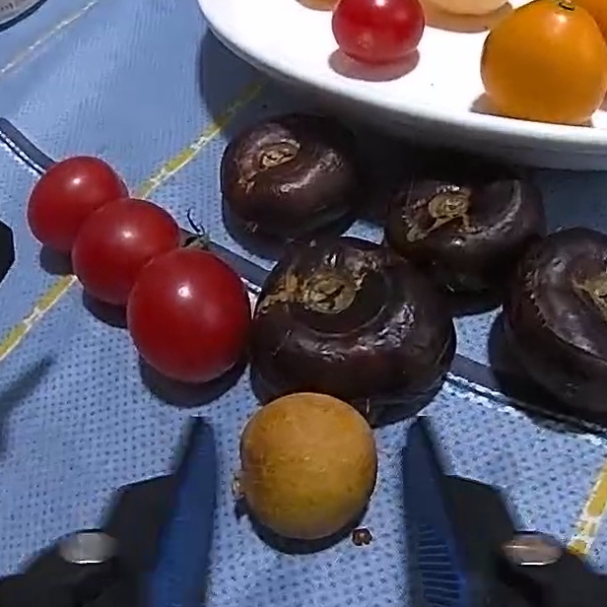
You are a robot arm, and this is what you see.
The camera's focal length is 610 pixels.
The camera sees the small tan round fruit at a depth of 106mm.
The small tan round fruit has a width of 26mm.
